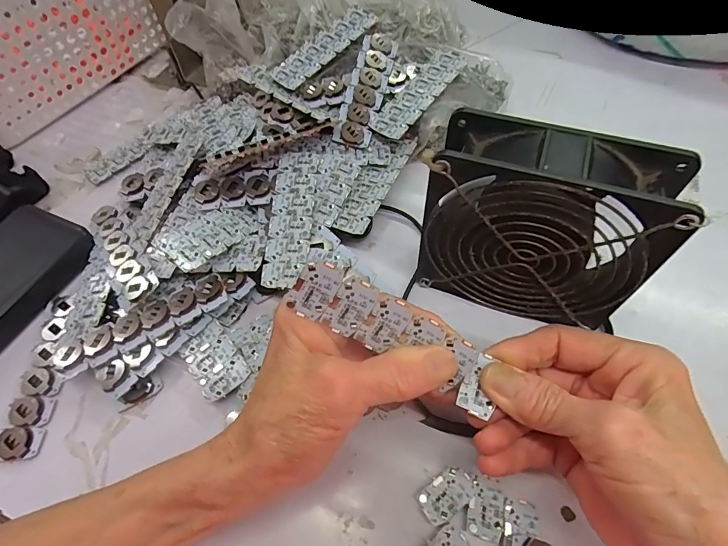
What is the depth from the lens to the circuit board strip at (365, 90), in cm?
33.1
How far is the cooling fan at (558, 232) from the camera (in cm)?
23.4
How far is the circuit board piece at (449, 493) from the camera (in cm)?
21.1
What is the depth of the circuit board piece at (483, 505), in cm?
20.6
